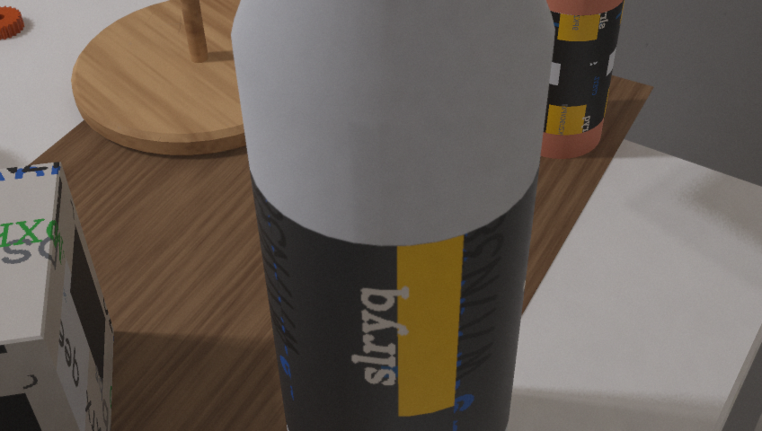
depth at the surface at (497, 182) (inches)	8.9
estimated depth of the surface at (5, 231) (inches)	12.5
nearest to cam (the surface at (50, 278)|the surface at (150, 354))	surface at (50, 278)
the surface at (101, 414) depth value (inches)	14.1
the surface at (110, 342) distance from lens (inches)	15.5
the surface at (527, 422) depth (from camera) (inches)	14.6
